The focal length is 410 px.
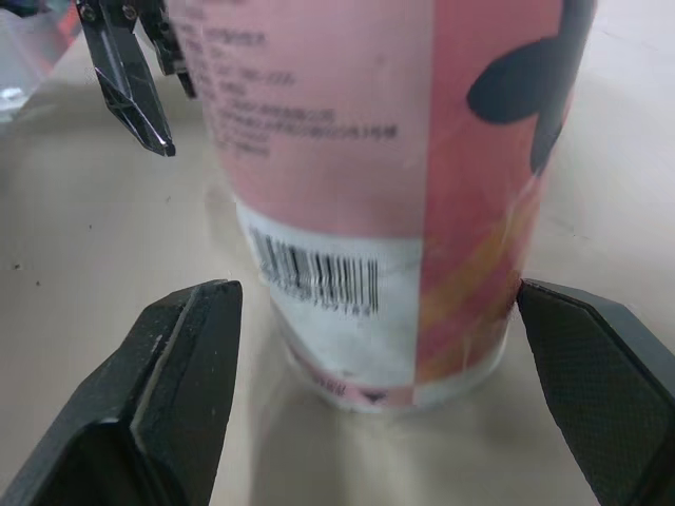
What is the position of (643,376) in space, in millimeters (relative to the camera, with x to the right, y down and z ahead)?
(45, 18, 60)

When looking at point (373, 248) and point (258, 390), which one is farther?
point (258, 390)

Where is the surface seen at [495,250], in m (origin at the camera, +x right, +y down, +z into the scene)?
(0.026, -0.001, 0.070)

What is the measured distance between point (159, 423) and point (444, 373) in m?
0.06

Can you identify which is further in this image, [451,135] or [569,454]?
[569,454]

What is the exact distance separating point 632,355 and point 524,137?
0.04 meters

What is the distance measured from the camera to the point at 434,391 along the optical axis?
3.70 inches

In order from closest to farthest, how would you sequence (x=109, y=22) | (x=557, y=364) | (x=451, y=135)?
(x=451, y=135) < (x=557, y=364) < (x=109, y=22)

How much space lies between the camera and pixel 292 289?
0.248 feet

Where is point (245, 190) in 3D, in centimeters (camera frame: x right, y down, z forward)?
(-1.5, -1.0, 6.7)

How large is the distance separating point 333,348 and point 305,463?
0.03 meters

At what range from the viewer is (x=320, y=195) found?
0.200ft

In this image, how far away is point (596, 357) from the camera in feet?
0.23

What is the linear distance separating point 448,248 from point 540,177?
0.073 ft

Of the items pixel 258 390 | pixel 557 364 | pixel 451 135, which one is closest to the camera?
pixel 451 135

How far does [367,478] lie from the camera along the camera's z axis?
0.09 metres

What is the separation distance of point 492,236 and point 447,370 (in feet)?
0.12

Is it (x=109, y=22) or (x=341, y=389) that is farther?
(x=109, y=22)

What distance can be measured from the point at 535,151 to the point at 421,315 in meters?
0.03

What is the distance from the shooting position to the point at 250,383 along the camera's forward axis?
108 mm

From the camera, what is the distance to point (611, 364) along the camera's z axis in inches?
2.60

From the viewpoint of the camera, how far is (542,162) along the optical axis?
68 millimetres

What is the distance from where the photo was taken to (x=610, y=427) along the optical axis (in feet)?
0.22
